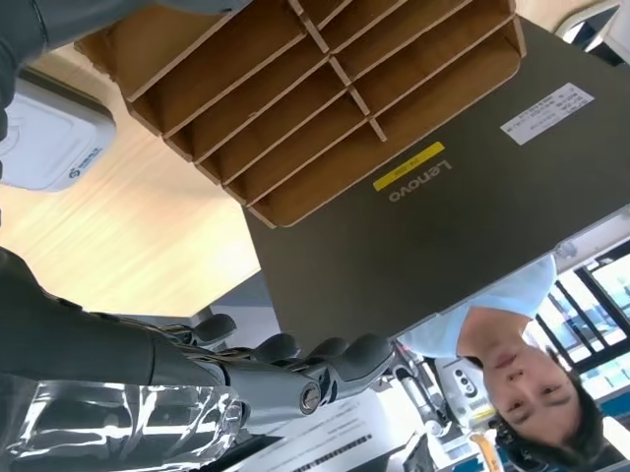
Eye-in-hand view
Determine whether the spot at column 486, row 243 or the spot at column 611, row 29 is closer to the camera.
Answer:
Looks like the spot at column 486, row 243.
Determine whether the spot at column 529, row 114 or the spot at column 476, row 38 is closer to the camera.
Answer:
Looks like the spot at column 476, row 38.
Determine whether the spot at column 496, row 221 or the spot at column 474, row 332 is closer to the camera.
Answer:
Looks like the spot at column 496, row 221.
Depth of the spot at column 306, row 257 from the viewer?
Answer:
I'd say 0.42m.
